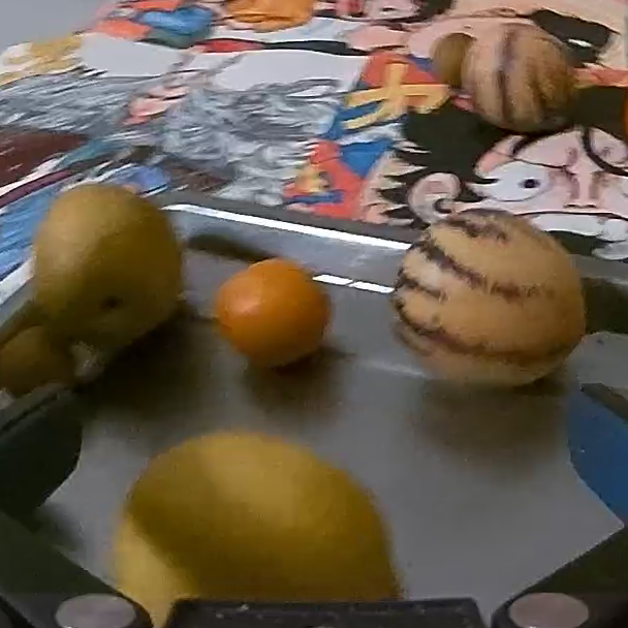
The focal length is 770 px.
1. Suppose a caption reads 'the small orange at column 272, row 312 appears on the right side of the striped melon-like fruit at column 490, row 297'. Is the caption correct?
No
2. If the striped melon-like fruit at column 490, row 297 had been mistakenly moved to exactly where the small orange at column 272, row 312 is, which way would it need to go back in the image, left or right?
Right
